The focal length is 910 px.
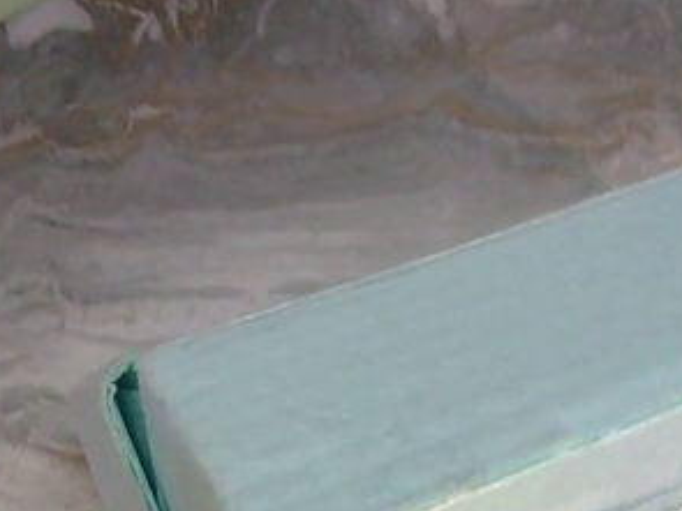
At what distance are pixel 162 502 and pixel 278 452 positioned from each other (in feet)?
0.074

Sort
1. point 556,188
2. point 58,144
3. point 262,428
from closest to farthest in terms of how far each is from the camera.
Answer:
1. point 262,428
2. point 58,144
3. point 556,188

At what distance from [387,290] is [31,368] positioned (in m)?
0.124

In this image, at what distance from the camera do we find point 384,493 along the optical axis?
9.3 cm

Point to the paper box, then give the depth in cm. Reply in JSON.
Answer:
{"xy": [567, 391], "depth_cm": 10.4}

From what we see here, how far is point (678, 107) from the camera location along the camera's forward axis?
0.867 ft

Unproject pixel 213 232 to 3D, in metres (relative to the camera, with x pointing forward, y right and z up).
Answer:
(0.225, -0.032, 0.006)

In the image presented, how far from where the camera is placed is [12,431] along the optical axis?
0.665 feet

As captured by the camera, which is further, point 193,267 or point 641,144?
point 641,144

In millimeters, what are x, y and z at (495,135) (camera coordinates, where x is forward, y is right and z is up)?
(249, 40, 32)

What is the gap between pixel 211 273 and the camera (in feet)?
0.729

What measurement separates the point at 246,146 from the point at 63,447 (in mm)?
87

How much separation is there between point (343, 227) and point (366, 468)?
142 millimetres

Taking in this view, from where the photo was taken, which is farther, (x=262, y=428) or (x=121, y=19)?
(x=121, y=19)

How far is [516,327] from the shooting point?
0.110 metres

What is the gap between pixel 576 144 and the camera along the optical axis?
0.254 m

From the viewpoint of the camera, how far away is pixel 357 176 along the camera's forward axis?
237 mm

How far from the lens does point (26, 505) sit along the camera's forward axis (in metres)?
0.200
